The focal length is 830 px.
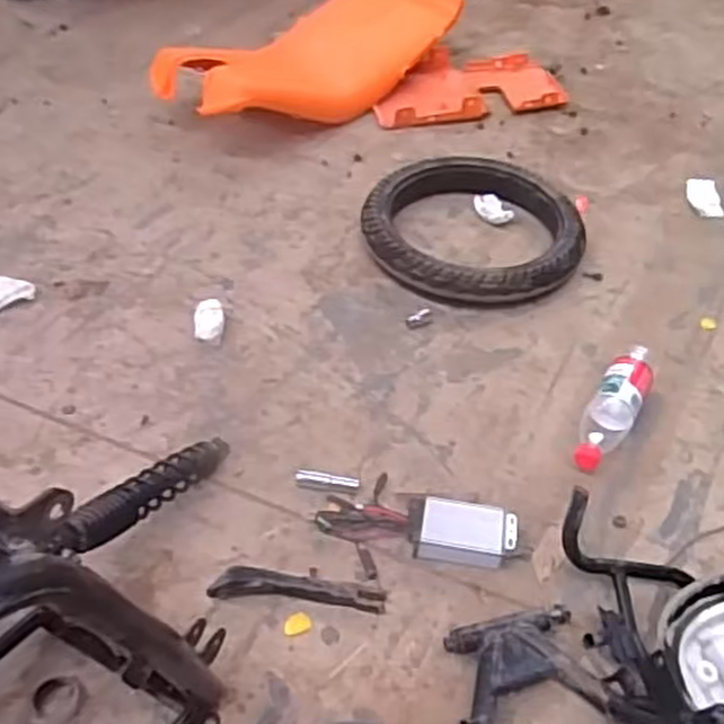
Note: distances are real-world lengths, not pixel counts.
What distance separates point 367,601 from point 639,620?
0.318 m

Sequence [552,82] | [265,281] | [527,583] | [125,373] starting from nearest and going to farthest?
[527,583]
[125,373]
[265,281]
[552,82]

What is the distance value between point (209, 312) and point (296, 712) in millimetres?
604

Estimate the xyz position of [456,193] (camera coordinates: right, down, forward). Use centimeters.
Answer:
(17.2, -30.1, 148.6)

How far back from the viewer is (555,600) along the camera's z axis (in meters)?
0.940

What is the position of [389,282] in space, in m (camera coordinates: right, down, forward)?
(0.048, -0.129, 1.360)

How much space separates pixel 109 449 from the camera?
109.2 centimetres

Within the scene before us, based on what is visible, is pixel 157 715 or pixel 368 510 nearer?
pixel 157 715

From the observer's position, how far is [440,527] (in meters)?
0.982

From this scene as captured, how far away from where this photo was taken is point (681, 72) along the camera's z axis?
6.158 ft

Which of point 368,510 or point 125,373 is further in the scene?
point 125,373

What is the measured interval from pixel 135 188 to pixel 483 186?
0.617 meters

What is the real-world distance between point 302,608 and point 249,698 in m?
0.113

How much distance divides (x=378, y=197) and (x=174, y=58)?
1.662ft

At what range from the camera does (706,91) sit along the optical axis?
1.821 metres

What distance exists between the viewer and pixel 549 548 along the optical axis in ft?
3.250

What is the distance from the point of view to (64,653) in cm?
89.9

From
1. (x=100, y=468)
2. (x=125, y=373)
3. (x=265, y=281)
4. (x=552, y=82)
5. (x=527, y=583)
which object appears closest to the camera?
(x=527, y=583)

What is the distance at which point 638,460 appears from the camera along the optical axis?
43.11 inches

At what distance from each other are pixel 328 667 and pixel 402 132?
1.092 m

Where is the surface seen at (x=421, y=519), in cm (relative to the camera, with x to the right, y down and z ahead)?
(7.3, 19.0, 99.0)

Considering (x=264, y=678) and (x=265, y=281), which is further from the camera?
(x=265, y=281)

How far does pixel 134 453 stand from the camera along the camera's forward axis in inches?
42.77
